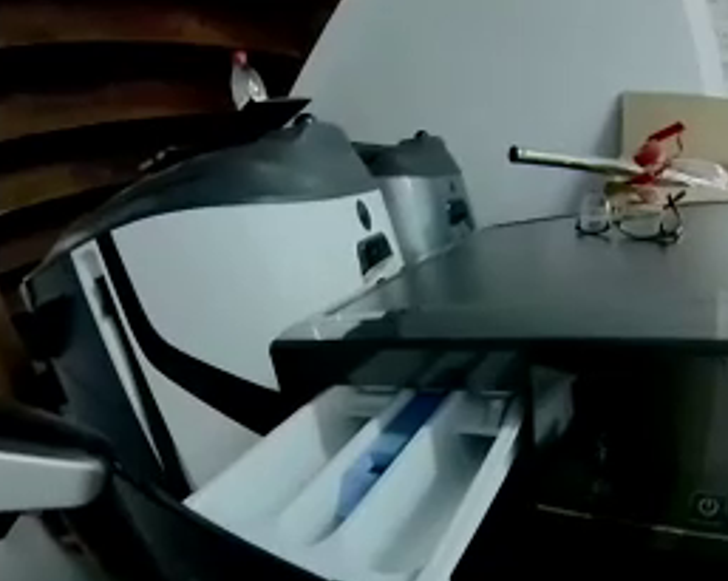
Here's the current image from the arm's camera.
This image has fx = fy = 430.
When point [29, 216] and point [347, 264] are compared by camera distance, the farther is point [29, 216].
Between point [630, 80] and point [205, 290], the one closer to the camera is point [205, 290].
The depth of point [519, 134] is 4.9 feet.
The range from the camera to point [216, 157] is 1.9 feet.
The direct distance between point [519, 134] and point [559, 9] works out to 1.5 feet.
